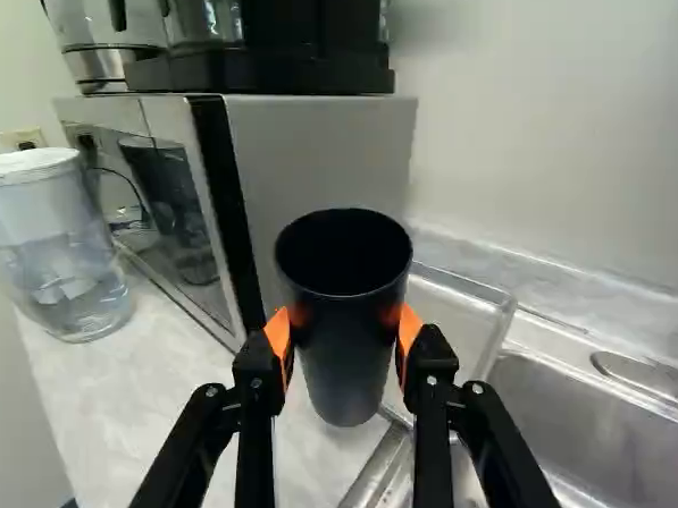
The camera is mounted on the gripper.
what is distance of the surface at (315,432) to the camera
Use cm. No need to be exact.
30 cm, roughly.
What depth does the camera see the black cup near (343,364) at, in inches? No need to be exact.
It's roughly 6 in from the lens.
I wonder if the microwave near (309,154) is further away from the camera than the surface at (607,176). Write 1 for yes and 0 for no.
0
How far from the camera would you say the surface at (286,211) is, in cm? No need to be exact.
Maybe 30 cm.
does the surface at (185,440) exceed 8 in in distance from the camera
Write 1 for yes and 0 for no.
0
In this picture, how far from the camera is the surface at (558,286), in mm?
The depth is 450 mm.
